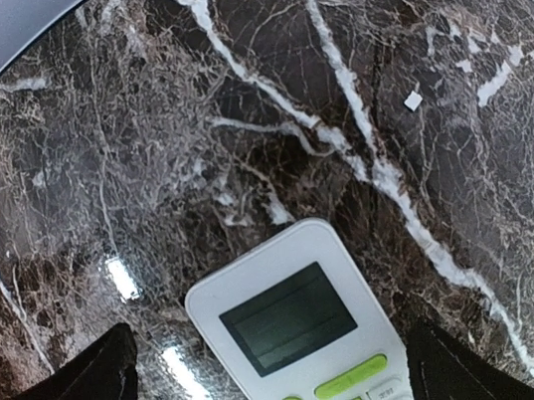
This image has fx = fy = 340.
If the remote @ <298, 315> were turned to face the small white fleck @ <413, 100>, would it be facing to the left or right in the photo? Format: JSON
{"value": "right"}
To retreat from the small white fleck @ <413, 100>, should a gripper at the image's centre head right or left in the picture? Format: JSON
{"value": "left"}
